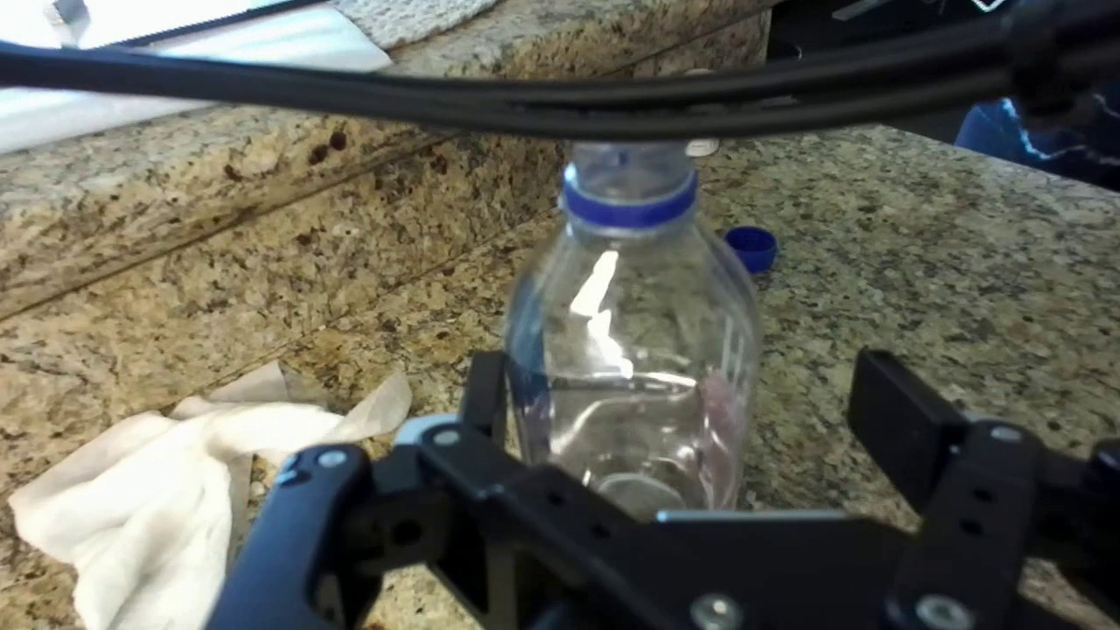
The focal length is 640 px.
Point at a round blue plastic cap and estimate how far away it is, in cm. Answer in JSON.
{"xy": [752, 241], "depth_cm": 38.9}
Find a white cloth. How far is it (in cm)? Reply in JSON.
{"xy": [126, 513], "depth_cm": 26.4}
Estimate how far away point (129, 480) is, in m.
0.268
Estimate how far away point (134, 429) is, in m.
0.295
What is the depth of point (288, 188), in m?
0.298
